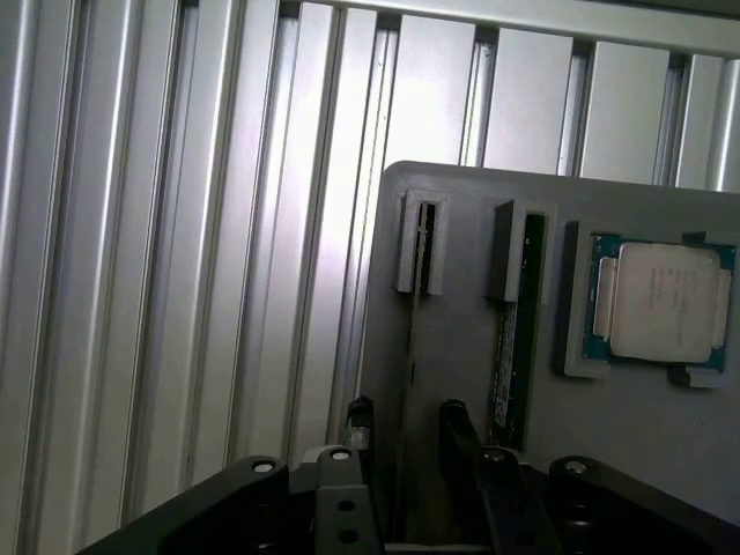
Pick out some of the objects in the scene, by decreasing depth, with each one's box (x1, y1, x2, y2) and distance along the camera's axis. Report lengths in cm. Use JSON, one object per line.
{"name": "gray plastic tray", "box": [361, 162, 740, 539], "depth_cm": 17.7}
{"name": "computer processor chip", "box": [584, 235, 734, 369], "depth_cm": 16.2}
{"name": "green RAM module", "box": [488, 215, 546, 450], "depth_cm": 16.0}

